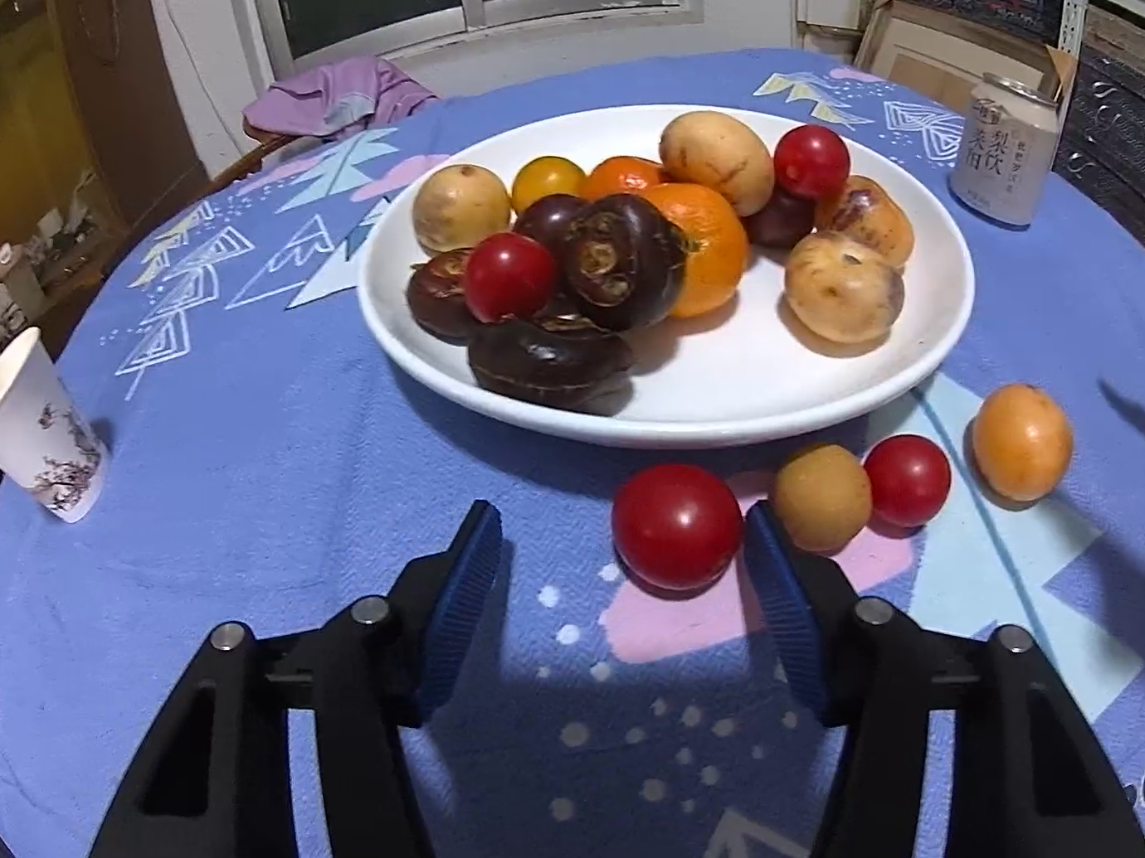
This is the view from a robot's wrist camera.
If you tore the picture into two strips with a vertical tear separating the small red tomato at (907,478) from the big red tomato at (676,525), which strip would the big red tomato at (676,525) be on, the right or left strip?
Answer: left
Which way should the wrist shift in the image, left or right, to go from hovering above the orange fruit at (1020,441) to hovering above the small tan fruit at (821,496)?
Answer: left
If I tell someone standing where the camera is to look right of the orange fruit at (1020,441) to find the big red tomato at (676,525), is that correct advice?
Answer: no
